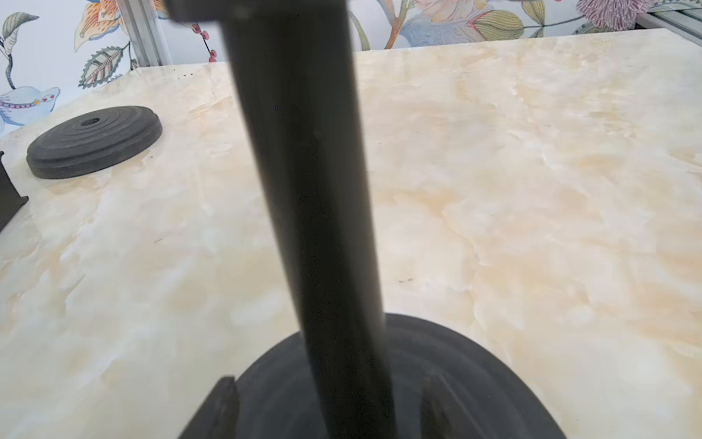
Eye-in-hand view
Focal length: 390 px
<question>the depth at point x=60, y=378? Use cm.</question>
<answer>16.6 centimeters</answer>
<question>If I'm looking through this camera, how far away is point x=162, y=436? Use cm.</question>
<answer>14.4 centimeters</answer>
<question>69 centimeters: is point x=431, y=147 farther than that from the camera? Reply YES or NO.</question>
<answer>NO</answer>
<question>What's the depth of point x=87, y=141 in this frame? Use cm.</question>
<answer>31.9 centimeters</answer>
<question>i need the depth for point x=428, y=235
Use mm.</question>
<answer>213 millimeters</answer>
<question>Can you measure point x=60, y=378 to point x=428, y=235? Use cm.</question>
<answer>17.7 centimeters</answer>
